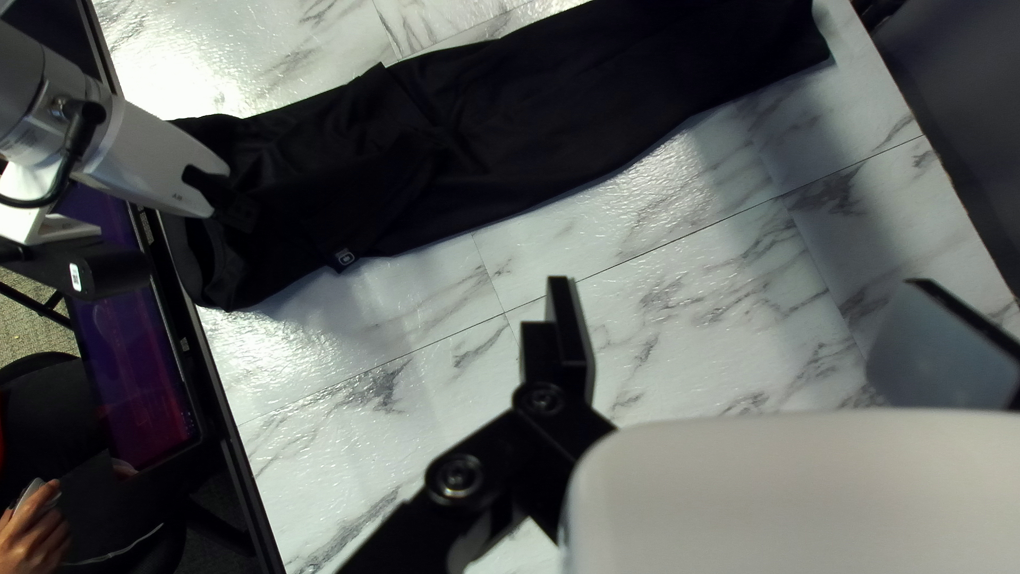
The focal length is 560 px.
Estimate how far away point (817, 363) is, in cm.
54.9
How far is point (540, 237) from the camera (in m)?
0.586
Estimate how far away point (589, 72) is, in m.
0.596
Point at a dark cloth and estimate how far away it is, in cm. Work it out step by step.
Pixel: (473, 130)
Opposite edges: (168, 226), (821, 36)
Apparent size = sqrt((821 - 168)**2 + (226 - 36)**2) = 680 px
Actual size ~ 70.4 cm
Depth = focal length * actual size / apparent size = 560 * 70.4 / 680 = 58.0 cm
